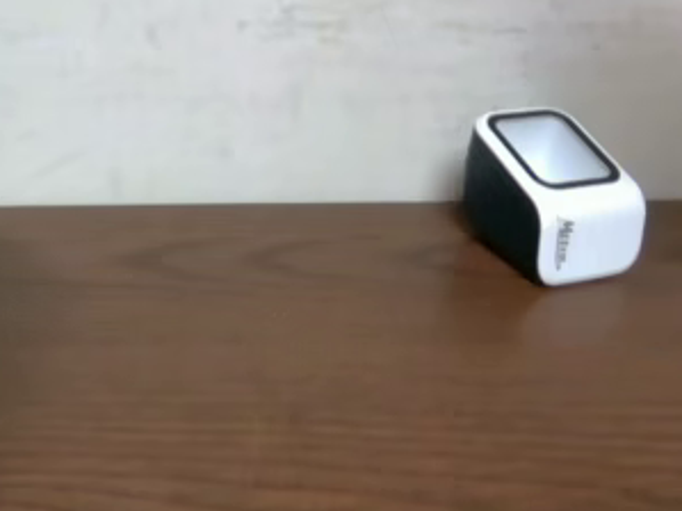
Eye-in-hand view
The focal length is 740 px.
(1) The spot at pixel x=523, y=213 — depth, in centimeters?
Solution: 51.6 centimeters.
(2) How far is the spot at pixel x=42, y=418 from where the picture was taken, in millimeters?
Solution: The depth is 364 millimeters.
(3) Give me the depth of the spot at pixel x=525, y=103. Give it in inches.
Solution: The spot at pixel x=525, y=103 sits about 25.3 inches away.
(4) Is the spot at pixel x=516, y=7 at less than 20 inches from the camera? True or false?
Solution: False.
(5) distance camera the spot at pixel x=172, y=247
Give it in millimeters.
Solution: 545 millimeters.
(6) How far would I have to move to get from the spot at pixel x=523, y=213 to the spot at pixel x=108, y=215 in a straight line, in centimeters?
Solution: Best guess: 31.6 centimeters.
